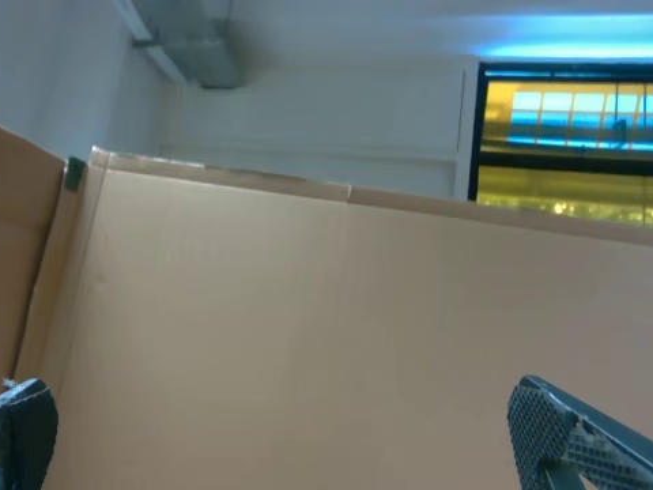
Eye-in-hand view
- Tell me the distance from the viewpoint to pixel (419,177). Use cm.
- Approximately 268.9 cm
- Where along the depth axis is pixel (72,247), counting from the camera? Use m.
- Approximately 0.791 m
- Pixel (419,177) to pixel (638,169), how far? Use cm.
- Approximately 117.3 cm
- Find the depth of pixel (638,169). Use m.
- Approximately 2.586 m
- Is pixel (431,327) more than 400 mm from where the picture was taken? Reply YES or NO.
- YES
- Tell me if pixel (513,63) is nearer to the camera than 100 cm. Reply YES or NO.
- NO
